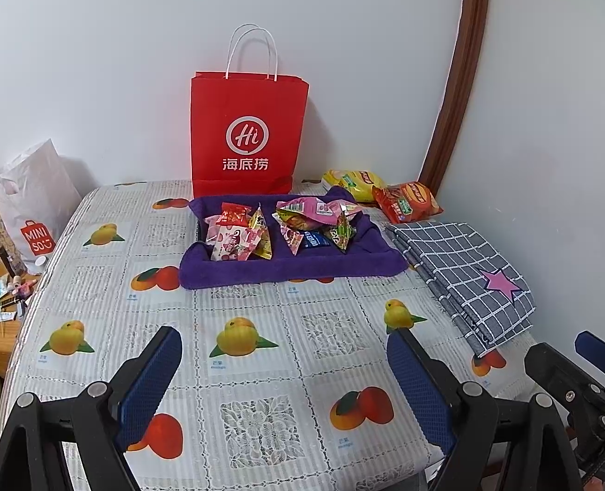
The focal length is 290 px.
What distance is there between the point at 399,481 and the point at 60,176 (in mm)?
836

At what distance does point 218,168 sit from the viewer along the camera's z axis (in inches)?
22.43

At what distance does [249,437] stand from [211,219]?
1.236ft

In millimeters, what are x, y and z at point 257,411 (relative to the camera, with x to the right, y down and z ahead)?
(-47, 183, 274)

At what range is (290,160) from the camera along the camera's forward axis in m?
0.60

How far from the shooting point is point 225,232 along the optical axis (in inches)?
18.59

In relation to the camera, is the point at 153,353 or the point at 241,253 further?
the point at 241,253

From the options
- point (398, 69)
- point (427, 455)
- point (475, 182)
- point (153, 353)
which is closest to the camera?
point (153, 353)

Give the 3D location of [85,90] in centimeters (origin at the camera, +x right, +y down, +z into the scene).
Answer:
(-48.8, -36.6, 44.1)

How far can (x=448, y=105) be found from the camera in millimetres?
704

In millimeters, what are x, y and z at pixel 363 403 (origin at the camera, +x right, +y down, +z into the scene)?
(76, 189, 302)

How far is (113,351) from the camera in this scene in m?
0.29

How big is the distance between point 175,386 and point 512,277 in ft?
2.21

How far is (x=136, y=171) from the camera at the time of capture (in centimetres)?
62.0

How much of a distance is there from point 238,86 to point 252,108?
0.05m

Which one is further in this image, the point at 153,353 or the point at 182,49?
the point at 182,49

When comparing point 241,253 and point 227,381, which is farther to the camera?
point 241,253

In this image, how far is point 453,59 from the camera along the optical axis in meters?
0.63

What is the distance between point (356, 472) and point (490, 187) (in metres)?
0.75

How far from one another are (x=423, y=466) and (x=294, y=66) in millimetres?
773

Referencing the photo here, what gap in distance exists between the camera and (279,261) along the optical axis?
0.43 metres

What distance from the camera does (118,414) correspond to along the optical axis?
0.06 metres

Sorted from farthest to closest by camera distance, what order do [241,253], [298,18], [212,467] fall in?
[298,18], [241,253], [212,467]
